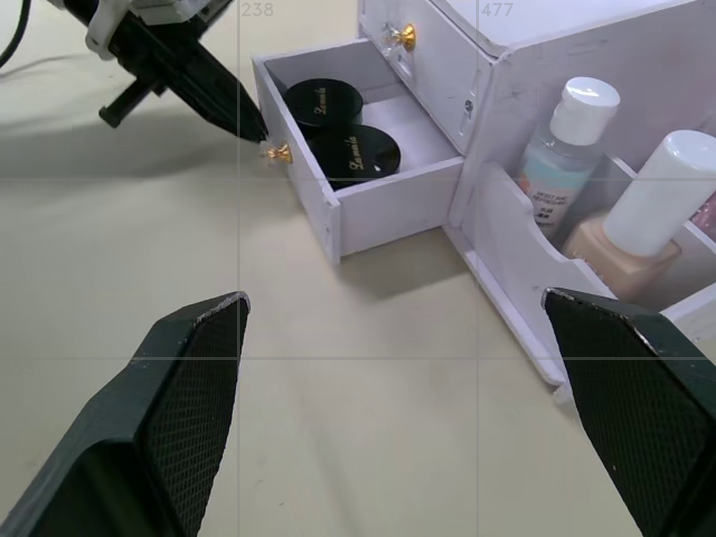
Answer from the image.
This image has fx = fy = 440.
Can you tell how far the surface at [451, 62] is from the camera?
21.9 centimetres

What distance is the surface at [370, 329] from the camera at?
23.2 centimetres

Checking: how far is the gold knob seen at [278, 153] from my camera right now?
27.1 centimetres

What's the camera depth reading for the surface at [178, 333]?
7.2 centimetres

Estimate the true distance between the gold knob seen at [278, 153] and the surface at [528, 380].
19.3 centimetres

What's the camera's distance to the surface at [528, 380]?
22.1 centimetres

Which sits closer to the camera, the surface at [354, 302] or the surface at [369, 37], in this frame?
the surface at [354, 302]

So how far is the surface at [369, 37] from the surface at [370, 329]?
20.4 centimetres

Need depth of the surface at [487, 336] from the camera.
23.5 centimetres

